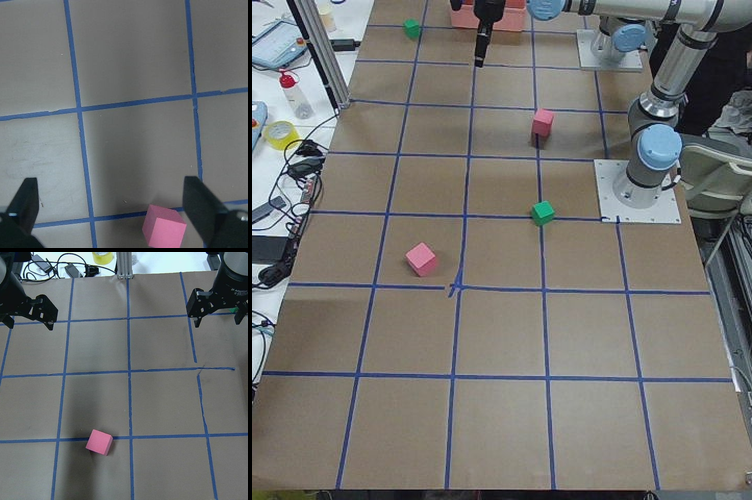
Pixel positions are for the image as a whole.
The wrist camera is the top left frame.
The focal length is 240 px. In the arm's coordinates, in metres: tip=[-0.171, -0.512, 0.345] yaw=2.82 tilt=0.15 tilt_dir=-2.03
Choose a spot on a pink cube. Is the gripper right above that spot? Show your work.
Pink cube: at (163, 226)
Going straight down, the gripper lands at: (99, 131)
Gap right in the image: about 0.118 m
Gap up in the image: about -0.175 m
Image right, in the arm's axes = (cos(yaw), sin(yaw)) = (cos(2.82), sin(2.82)) = (-0.949, 0.316)
Image up, in the arm's axes = (-sin(yaw), cos(yaw)) = (-0.316, -0.949)
Move = gap right * image right + gap up * image up = 0.118 * (-0.949, 0.316) + (-0.175) * (-0.316, -0.949) = (-0.057, 0.203) m
New position = tip + move = (-0.171, -0.512) + (-0.057, 0.203) = (-0.228, -0.309) m
Length of the move = sqrt((-0.057)^2 + 0.203^2) = 0.211 m
Lined up (within 0.02 m)? 0.211 >= 0.02, so no
